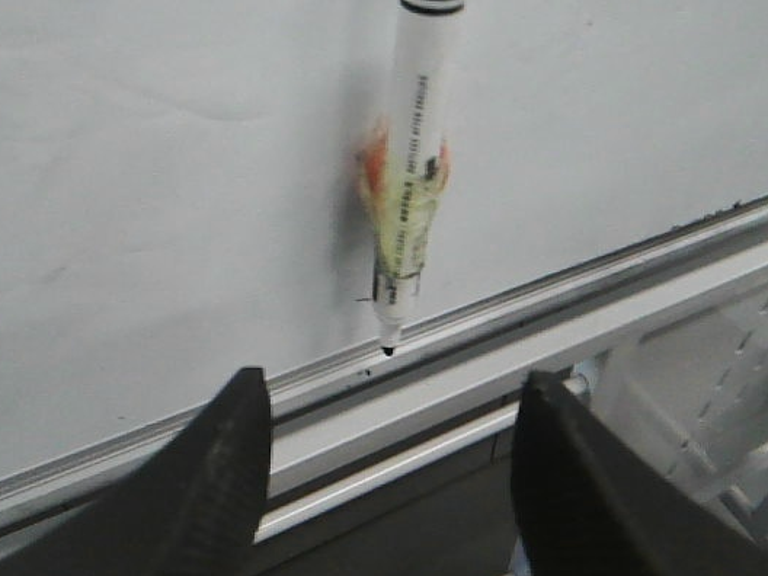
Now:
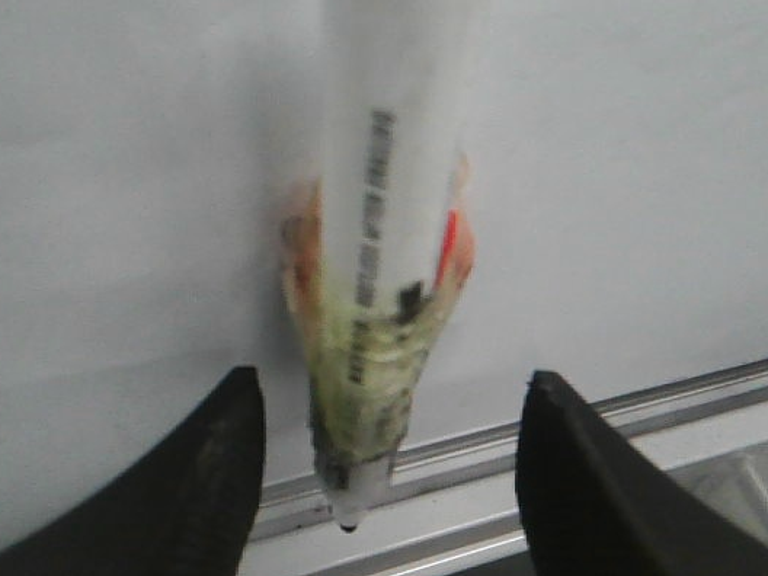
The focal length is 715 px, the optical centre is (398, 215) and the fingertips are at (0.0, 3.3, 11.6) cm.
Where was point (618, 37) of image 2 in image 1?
[509, 42]
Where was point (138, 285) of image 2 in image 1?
[282, 197]
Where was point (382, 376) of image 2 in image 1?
[416, 215]
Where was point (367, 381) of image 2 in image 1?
[409, 219]
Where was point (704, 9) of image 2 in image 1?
[547, 27]
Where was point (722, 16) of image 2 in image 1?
[556, 31]
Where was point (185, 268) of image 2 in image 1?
[305, 186]
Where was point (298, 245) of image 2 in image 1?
[368, 161]
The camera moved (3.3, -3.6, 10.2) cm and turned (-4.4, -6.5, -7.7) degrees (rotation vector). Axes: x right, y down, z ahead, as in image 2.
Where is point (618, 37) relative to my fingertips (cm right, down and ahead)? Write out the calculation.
In image 1: (509, 42)
Lens distortion: small
Without the rotation = (509, 42) rotated by (4.4, 6.5, 7.7) degrees = (624, 0)
Disparity in y = 0 - 37 = -37 px
Pixels from centre = 0 - 215 = -215 px
Depth = (focal length * move down - pixels from centre * move ahead) / disparity = (715 * (-3.6) - (-215) * 10.2) / (-37) = (-2574 - (-2193)) / (-37) = -381 / (-37) = 10.3 cm
Right of the camera = (x - centre x) * depth / focal length = (618 - 398) * 10.3 / 715 = 3.2 cm
Down from the camera = (y - centre y) * depth / focal length = (37 - 215) * 10.3 / 715 = -2.6 cm
From the fingertips = (right, down, depth) - fingertips = (3.2, -2.6, 10.3) - (0.0, 3.3, 11.6) = (3.2, -5.9, -1.3) cm
Between the fingers? no
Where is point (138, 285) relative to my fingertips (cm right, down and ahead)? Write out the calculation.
In image 1: (282, 197)
Lens distortion: small
Without the rotation = (282, 197) rotated by (4.4, 6.5, 7.7) degrees = (371, 133)
Disparity in x = 371 - 138 = 233 px
Pixels from centre = 371 - 398 = -27 px
Depth = (focal length * move right - pixels from centre * move ahead) / disparity = (715 * 3.3 - (-27) * 10.2) / 233 = (2359.5 - (-275.4)) / 233 = 2634.9 / 233 = 11.3 cm
Right of the camera = (x - centre x) * depth / focal length = (138 - 398) * 11.3 / 715 = -4.1 cm
Down from the camera = (y - centre y) * depth / focal length = (285 - 215) * 11.3 / 715 = 1.1 cm
From the fingertips = (right, down, depth) - fingertips = (-4.1, 1.1, 11.3) - (0.0, 3.3, 11.6) = (-4.1, -2.2, -0.3) cm
Between the fingers? no
